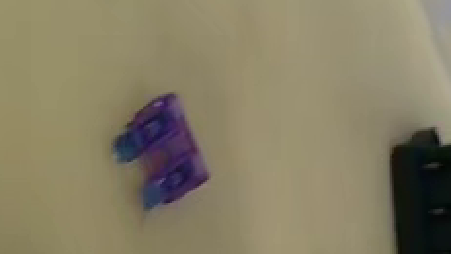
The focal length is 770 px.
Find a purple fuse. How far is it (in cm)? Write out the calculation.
Location: (157, 137)
Opposite edges: (140, 111), (176, 200)
Size in the image = √((176 − 140)² + (200 − 111)²) = 96 px
Actual size ≈ 1.7 cm
Distance = focal length × actual size / size in the image = 770 × 1.7 / 96 = 13.6 cm
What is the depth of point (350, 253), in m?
0.218
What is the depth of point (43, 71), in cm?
12.3
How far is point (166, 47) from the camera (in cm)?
15.2
